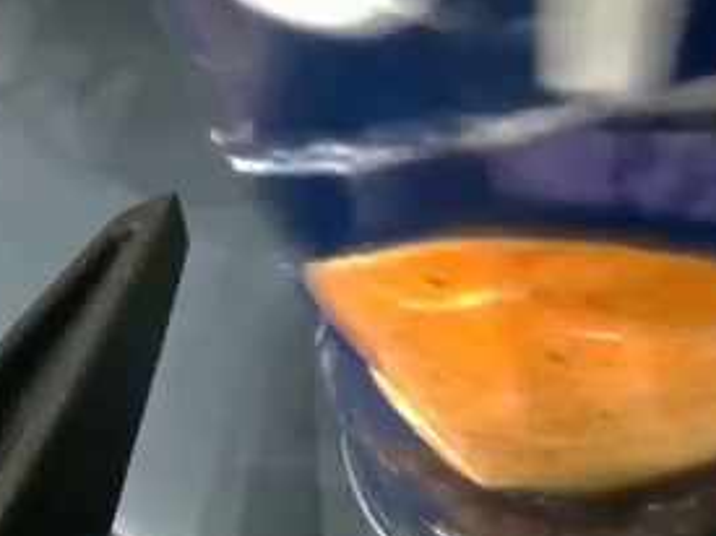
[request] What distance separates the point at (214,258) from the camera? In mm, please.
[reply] It's about 164 mm away.
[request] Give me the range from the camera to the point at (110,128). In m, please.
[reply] I'd estimate 0.180 m.
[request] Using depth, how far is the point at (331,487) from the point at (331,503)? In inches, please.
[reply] Somewhere around 0.1 in.
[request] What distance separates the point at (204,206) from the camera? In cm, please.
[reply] 16.7 cm from the camera.
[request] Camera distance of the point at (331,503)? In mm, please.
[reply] Its depth is about 141 mm.
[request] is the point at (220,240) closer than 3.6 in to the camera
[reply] nope
